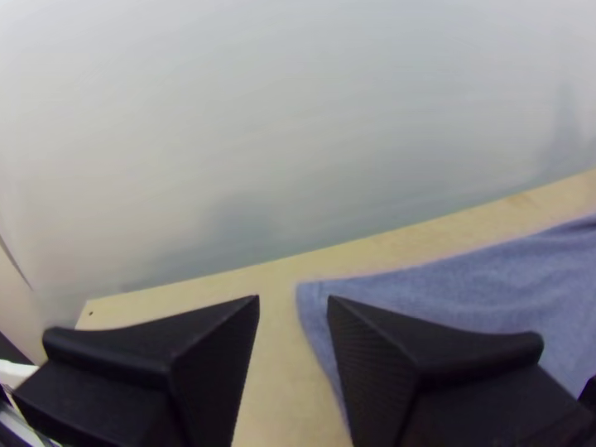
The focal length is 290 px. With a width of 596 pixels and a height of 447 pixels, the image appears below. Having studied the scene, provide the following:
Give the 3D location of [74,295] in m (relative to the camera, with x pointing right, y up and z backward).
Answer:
(-0.482, -0.155, -0.464)

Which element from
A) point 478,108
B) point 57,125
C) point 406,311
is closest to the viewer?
point 406,311

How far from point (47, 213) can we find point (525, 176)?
906 mm

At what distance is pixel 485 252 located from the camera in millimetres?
235

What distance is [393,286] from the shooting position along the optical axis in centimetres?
23.3

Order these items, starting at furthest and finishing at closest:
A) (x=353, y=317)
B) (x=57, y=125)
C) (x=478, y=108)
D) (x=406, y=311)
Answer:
(x=478, y=108) → (x=57, y=125) → (x=406, y=311) → (x=353, y=317)

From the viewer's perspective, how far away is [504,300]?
0.615ft

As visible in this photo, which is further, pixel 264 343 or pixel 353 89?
pixel 353 89

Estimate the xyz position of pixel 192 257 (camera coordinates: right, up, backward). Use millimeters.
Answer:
(-170, -55, -438)

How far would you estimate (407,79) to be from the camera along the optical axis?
330 millimetres

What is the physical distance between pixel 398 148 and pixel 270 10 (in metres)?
0.255

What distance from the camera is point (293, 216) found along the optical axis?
42.0 centimetres

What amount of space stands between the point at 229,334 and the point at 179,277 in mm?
431

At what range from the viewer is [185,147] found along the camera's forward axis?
13.70 inches

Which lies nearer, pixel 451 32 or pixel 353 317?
pixel 353 317

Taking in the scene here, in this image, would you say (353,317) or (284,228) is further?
(284,228)

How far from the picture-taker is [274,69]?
1.017ft

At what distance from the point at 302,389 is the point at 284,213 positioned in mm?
274

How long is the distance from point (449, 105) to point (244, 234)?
1.202 feet

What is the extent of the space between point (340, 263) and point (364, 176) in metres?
0.176

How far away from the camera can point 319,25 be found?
28.4 centimetres

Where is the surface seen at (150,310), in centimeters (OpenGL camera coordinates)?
(-16.1, -9.4, -27.1)

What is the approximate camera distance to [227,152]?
360 millimetres
